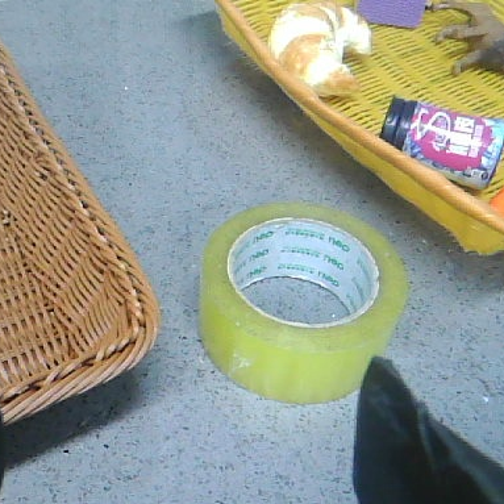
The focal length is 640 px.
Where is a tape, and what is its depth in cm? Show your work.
Location: (288, 361)
Edge pixels: (204, 263), (389, 340)
Size in pixels = √((389 − 204)² + (340 − 263)²) = 200 px
Physical size ≈ 10.3 cm
Depth = focal length × physical size / size in pixels = 640 × 10.3 / 200 = 33.0 cm
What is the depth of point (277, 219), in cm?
37.5
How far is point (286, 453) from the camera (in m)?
0.33
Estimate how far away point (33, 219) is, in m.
0.39
